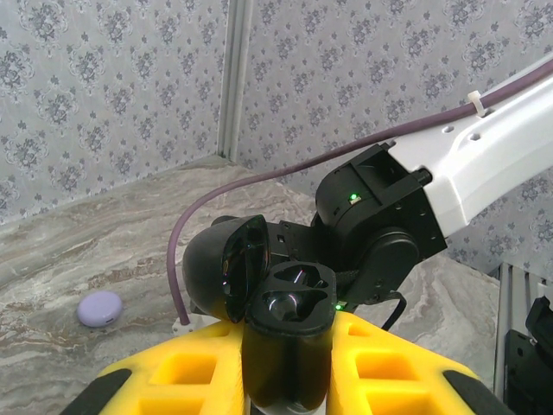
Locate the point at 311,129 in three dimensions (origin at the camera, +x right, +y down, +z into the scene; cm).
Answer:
(8.9, -18.9, 81.9)

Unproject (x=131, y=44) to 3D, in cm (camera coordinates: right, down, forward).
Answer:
(-26.7, -30.4, 62.8)

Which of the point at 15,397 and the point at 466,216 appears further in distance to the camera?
the point at 15,397

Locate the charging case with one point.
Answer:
(289,316)

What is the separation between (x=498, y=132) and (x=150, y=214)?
22.17 inches

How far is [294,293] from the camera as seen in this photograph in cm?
7.9

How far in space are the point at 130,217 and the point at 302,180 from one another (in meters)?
0.433

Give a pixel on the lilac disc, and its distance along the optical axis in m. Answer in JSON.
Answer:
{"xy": [99, 309], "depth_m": 0.407}

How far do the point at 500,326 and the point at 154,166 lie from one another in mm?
743

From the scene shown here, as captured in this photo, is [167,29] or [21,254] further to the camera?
[167,29]

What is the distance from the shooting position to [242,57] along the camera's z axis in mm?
850

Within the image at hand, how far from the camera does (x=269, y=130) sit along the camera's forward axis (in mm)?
890

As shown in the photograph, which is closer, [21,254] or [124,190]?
[21,254]

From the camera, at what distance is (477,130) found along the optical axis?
0.623 ft

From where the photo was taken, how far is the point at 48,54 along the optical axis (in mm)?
520

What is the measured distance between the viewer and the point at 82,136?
613 millimetres

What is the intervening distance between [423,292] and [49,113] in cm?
68.9

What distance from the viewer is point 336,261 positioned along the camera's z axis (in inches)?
7.85

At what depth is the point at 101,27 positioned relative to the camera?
1.875 ft
